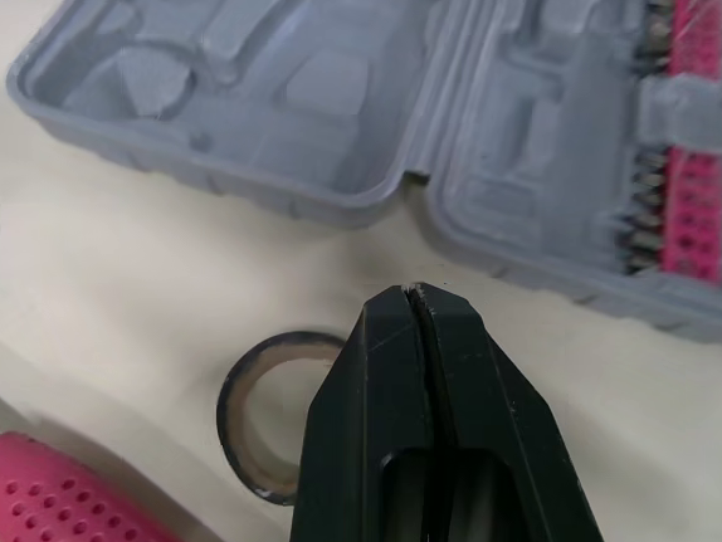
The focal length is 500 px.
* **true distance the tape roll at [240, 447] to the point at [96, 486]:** 34 mm
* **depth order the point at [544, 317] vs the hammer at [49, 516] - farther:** the point at [544, 317]
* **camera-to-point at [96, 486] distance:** 117 mm
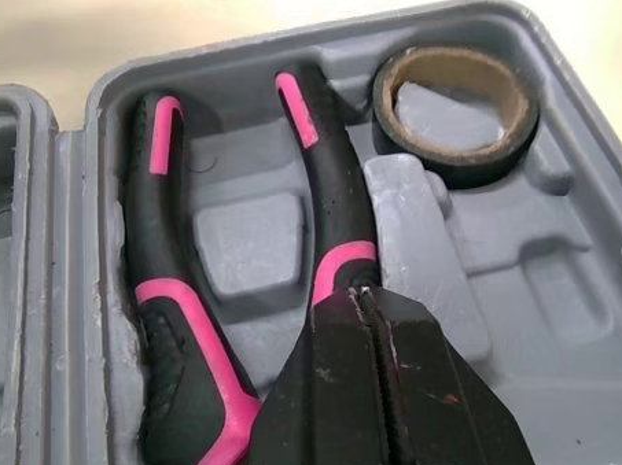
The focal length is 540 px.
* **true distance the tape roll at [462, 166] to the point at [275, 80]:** 57 mm
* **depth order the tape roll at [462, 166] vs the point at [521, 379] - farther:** the tape roll at [462, 166]
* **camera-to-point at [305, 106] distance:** 137 mm
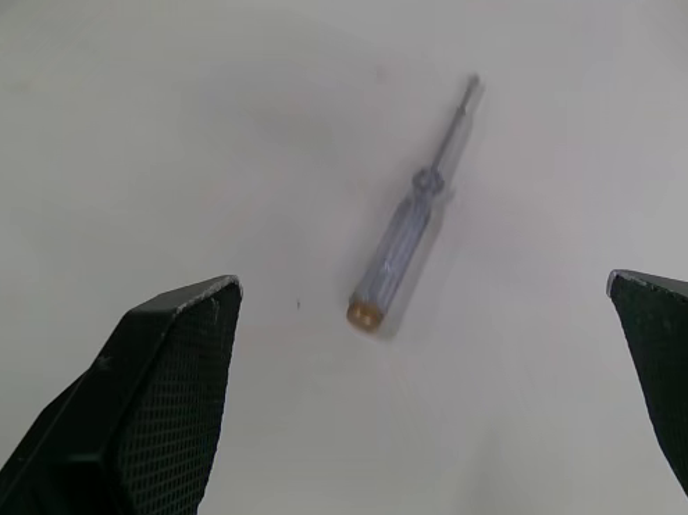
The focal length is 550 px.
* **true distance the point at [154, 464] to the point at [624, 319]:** 81 mm
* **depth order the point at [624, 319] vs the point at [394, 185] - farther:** the point at [394, 185]
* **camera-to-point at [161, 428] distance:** 68 mm
